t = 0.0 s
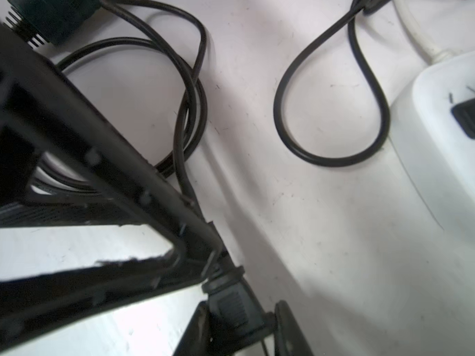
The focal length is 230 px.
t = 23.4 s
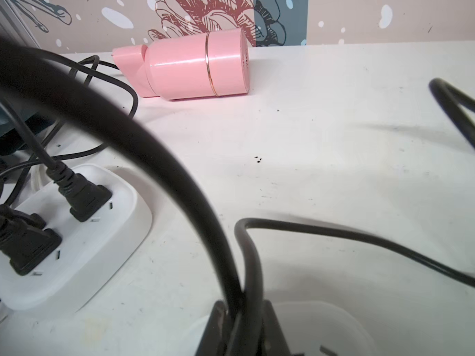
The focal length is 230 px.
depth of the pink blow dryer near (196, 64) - 26 centimeters
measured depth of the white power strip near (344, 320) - 13 centimeters
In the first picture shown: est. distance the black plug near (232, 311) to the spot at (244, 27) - 18 centimeters
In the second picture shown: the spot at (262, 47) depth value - 38 centimeters
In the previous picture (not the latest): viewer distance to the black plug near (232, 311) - 8 centimeters
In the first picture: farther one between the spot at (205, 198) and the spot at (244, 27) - the spot at (244, 27)
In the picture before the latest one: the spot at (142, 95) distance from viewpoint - 16 centimeters
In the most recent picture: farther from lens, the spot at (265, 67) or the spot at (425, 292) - the spot at (265, 67)
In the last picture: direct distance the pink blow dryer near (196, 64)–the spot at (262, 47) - 17 centimeters
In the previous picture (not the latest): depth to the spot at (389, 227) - 13 centimeters
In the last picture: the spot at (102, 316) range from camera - 15 centimeters
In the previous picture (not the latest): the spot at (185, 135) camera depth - 15 centimeters
